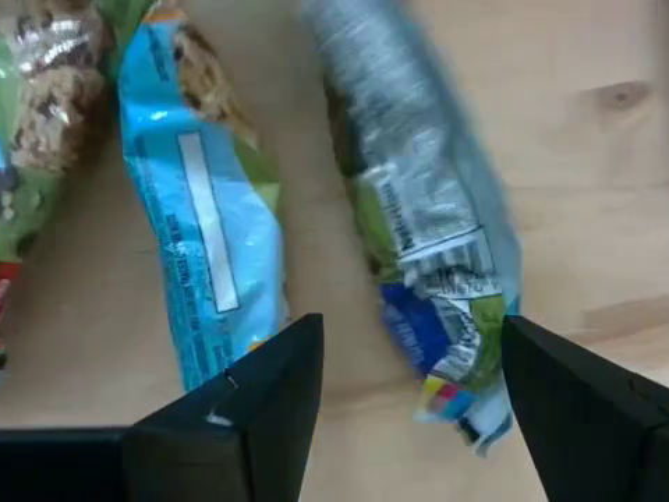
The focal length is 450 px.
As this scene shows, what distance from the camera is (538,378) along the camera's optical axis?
83 millimetres

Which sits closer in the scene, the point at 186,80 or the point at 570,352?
the point at 570,352

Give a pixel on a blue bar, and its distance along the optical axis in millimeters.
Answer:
(202, 251), 107 millimeters

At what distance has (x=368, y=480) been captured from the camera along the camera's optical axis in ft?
0.470

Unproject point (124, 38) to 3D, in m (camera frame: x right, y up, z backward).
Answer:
(-0.049, 0.050, -0.110)

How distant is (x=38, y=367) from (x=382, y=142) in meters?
0.116

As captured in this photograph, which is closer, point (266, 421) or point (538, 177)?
point (266, 421)

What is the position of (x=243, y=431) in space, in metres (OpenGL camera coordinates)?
(-0.011, -0.023, -0.058)

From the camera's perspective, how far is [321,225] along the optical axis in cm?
13.6

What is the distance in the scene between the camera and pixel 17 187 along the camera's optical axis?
0.110m

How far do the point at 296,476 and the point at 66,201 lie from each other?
0.099 meters

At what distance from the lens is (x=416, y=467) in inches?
5.67

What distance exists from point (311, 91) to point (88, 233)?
75mm

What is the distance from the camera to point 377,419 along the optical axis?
142 mm

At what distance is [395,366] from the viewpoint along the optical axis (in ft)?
0.462

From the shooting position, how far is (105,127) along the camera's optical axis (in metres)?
0.127

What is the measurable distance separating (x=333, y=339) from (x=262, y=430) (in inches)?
2.95

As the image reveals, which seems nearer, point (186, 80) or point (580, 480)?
point (580, 480)
